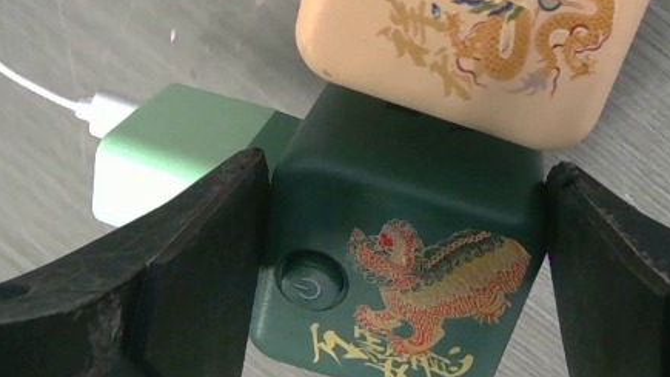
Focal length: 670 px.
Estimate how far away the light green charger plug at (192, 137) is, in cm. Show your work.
True size ≈ 4.4 cm
Edges: (95, 175), (267, 108)
Size in pixels = sqrt((267 - 95)^2 + (175 - 108)^2) = 185 px
Distance from the camera = focal length * true size / size in pixels = 670 * 4.4 / 185 = 15.9 cm
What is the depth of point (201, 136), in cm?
16.1
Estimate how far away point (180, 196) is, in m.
0.117
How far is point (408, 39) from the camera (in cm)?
11.2
